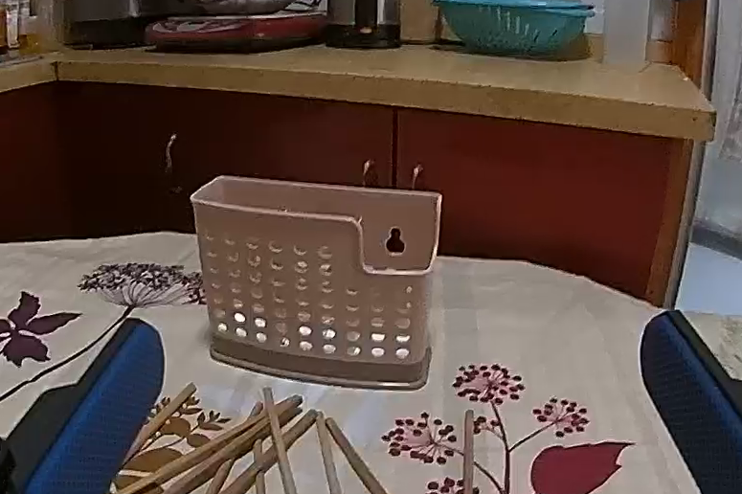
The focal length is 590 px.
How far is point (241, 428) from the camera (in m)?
0.376
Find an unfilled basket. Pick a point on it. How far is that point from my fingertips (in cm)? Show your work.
Where the fingertips would meet: at (403, 322), depth ~ 12.9 cm
Unfilled basket: at (317, 281), depth ~ 42.0 cm
Ahead = object depth - fingertip depth = 42.0 - 12.9 = 29.1 cm
Right of the fingertips ~ -6.0 cm
Down from the fingertips ~ 5.2 cm
Total distance = sqrt(ahead**2 + right**2 + down**2) = sqrt(29.1**2 + (-6.0)**2 + 5.2**2) = 30.2 cm
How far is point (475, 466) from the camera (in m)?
0.356
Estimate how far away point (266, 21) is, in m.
1.035
